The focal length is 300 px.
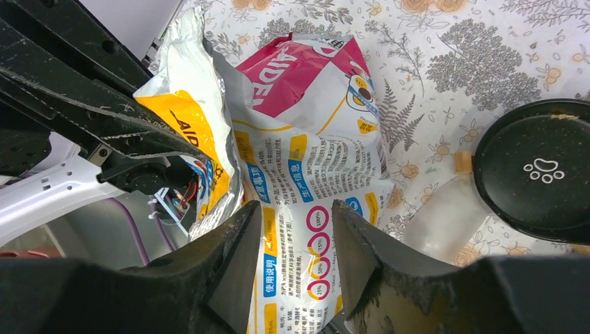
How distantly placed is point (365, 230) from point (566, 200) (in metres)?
0.30

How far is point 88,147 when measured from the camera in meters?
0.21

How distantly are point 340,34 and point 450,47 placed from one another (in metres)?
0.14

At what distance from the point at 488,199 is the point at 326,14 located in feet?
1.06

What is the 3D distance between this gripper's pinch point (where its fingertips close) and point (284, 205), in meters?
0.05

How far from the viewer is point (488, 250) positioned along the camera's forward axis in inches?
12.85

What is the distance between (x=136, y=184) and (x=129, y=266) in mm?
251

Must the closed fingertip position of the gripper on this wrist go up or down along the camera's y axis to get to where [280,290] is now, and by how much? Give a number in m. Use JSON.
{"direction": "down", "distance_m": 0.071}

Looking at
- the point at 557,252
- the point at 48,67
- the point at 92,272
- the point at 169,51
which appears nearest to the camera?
the point at 92,272

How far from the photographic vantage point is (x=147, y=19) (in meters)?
0.61

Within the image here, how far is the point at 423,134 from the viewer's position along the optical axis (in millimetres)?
364

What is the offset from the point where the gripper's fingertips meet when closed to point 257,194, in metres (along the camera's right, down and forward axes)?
(-0.025, -0.003, 0.044)

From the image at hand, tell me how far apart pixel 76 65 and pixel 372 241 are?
0.621 ft

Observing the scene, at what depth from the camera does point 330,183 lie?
207 millimetres

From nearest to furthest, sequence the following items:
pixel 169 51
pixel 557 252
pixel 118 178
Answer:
pixel 169 51 → pixel 557 252 → pixel 118 178

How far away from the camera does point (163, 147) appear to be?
210 mm

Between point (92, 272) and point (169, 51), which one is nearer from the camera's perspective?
point (92, 272)

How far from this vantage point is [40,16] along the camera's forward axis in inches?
6.13

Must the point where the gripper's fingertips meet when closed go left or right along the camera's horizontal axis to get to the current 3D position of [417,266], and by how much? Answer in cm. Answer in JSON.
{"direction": "right", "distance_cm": 2.9}

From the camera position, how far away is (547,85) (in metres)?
0.32

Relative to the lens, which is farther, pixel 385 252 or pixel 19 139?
pixel 19 139

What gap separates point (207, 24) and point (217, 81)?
470mm

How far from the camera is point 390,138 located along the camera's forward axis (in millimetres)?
380

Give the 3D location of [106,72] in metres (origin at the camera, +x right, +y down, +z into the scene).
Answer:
(-0.111, -0.057, 0.173)

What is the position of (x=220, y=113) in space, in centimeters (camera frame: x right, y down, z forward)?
(-3.6, -2.6, 13.8)

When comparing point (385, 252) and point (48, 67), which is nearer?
point (385, 252)

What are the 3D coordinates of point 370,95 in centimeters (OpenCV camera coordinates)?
(6.3, -6.5, 26.0)
